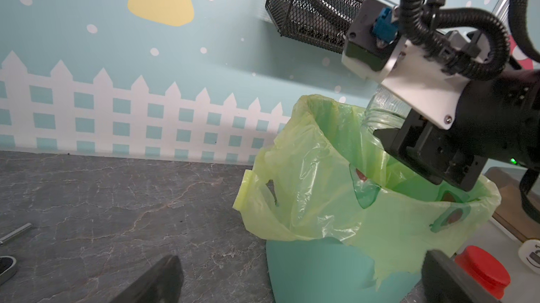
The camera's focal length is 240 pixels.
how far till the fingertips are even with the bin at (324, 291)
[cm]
10.0 cm
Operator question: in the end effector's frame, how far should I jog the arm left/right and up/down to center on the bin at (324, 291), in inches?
1.1 in to the right / 6.9 in down
